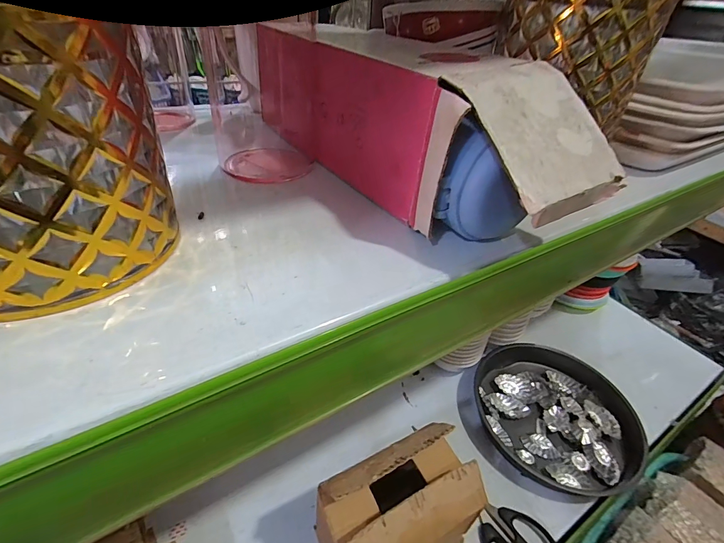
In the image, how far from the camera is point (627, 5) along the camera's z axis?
211 millimetres

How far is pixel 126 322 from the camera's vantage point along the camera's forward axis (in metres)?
0.14

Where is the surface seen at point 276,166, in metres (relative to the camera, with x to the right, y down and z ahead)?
(-0.060, -0.074, 0.264)

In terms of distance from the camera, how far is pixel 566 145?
0.17 metres

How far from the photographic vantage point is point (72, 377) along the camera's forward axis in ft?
0.38

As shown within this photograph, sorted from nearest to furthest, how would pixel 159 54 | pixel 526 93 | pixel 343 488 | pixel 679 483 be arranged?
pixel 526 93
pixel 343 488
pixel 159 54
pixel 679 483

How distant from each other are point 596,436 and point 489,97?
51.3cm

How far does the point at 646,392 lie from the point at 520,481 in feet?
0.90

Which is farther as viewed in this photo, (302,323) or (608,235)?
(608,235)

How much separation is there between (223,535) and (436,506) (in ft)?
0.77

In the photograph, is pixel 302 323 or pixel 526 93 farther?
pixel 526 93

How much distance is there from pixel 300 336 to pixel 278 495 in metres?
0.37

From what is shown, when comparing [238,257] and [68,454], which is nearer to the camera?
[68,454]

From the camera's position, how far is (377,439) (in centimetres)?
47.9

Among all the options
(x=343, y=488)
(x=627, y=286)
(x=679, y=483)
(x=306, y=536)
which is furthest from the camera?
(x=627, y=286)

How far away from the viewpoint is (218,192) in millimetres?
228

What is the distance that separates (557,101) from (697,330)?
198.0 centimetres

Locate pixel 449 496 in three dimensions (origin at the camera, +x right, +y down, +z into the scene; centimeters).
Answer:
(7.2, 18.4, 30.6)

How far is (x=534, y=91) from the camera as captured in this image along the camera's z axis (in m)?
0.17

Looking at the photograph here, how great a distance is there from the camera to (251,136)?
0.998 ft

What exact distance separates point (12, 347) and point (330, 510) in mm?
262

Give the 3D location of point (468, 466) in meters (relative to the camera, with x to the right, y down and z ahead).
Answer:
(0.091, 0.166, 0.318)

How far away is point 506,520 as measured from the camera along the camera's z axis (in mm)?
412
